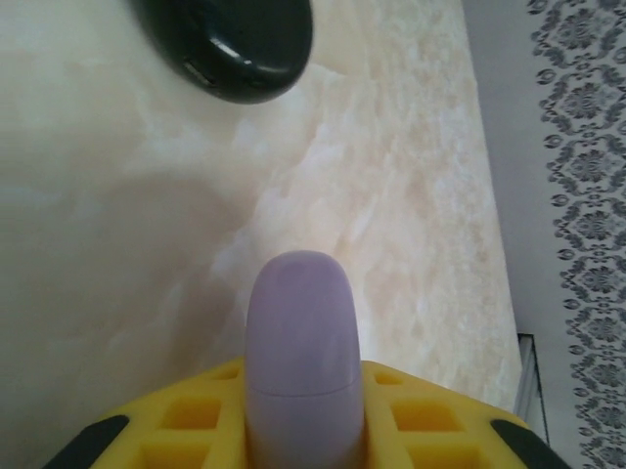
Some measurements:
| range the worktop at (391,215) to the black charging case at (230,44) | 11.6 cm |
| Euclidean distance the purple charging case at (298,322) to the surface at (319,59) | 11.2 cm |
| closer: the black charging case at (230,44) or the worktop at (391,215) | The black charging case |
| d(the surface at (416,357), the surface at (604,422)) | 41.4 cm |
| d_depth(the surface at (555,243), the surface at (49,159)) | 32.5 cm |
